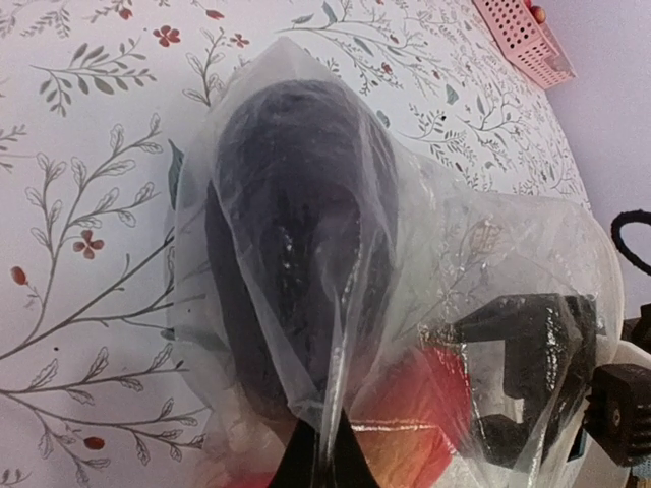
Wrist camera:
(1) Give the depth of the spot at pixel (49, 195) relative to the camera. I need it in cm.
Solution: 11.2
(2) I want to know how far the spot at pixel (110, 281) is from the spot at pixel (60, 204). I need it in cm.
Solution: 3.9
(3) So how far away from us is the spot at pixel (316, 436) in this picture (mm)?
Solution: 73
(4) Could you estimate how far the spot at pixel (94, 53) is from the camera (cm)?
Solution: 13.4
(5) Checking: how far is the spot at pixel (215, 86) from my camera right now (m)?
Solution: 0.169
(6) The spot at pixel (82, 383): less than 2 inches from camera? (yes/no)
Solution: no
